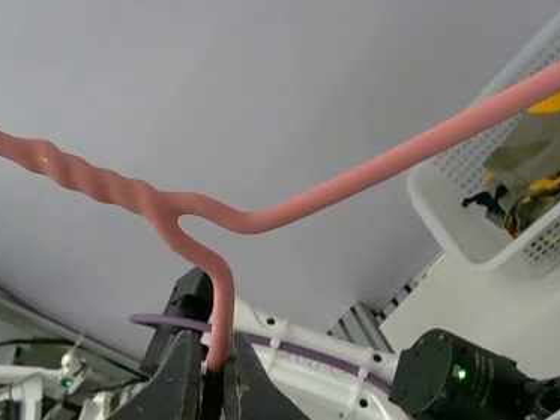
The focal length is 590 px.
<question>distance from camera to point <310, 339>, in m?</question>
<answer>roughly 0.447 meters</answer>
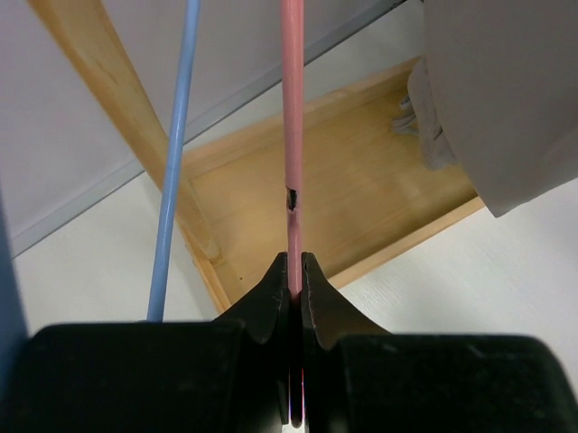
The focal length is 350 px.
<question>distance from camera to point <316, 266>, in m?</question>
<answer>roughly 0.126 meters</answer>
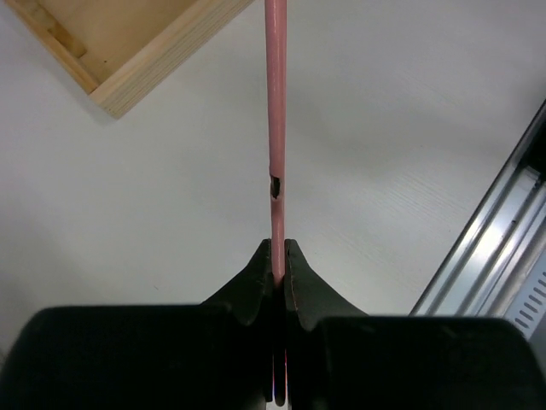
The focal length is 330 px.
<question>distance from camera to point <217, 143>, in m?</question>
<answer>roughly 0.424 meters</answer>
